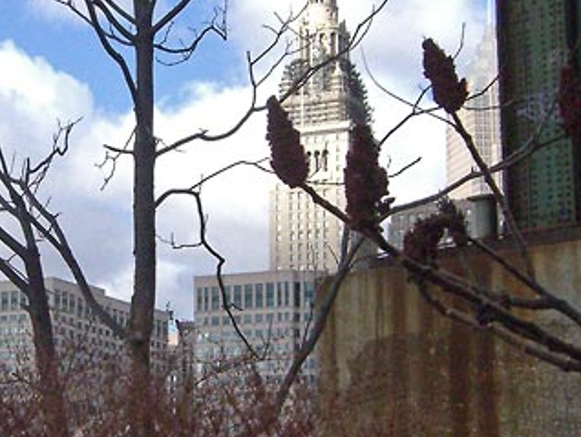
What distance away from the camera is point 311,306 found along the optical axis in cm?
1176

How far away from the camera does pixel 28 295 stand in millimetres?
8268

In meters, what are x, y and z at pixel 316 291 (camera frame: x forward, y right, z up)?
(11.36, 0.22, -0.62)

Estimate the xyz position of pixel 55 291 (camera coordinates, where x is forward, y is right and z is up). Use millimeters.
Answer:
(9345, -1647, -512)

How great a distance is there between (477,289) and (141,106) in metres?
6.26

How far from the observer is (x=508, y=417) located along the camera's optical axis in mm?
10767

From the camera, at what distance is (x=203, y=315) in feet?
33.6

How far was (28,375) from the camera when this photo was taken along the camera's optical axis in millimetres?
6530

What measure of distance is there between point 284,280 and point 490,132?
384 cm

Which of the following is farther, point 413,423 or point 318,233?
point 318,233

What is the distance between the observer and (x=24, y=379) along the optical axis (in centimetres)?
643

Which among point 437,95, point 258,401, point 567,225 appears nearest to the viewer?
point 437,95

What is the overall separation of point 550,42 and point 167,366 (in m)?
6.15

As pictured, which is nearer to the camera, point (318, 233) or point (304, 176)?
point (304, 176)

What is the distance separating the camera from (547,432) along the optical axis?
1054 cm

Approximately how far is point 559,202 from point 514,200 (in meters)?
0.44

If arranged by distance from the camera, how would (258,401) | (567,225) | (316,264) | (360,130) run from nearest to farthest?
(360,130)
(258,401)
(567,225)
(316,264)

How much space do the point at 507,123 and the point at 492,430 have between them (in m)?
2.73

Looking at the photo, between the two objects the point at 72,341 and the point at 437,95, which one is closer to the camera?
the point at 437,95

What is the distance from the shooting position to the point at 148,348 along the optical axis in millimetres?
8003

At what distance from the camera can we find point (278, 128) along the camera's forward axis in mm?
2851

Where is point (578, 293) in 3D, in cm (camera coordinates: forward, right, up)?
(1065, 227, -59)

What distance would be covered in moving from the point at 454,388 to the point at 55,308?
3861mm
